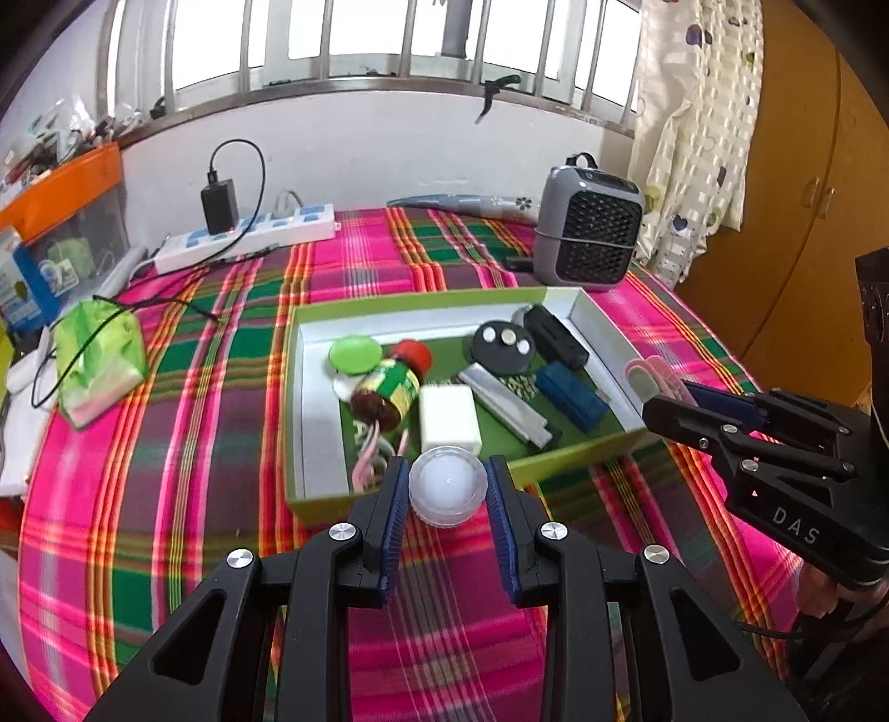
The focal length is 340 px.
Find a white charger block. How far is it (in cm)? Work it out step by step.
Pixel: (449, 420)
Opposite edges: (421, 420), (477, 419)
Span in the image = √((477 - 421)² + (420 - 419)²) = 56 px
Real span ≈ 3.2 cm
Distance from the camera = focal length · real span / span in the image = 340 · 3.2 / 56 = 19.4 cm
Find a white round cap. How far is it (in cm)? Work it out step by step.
Pixel: (449, 482)
Opposite edges: (448, 446), (448, 527)
Span in the image = 527 - 446 = 81 px
Real span ≈ 2.8 cm
Distance from the camera = focal length · real span / span in the image = 340 · 2.8 / 81 = 11.8 cm
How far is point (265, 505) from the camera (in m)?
0.160
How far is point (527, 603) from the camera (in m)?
0.066
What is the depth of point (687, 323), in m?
0.340
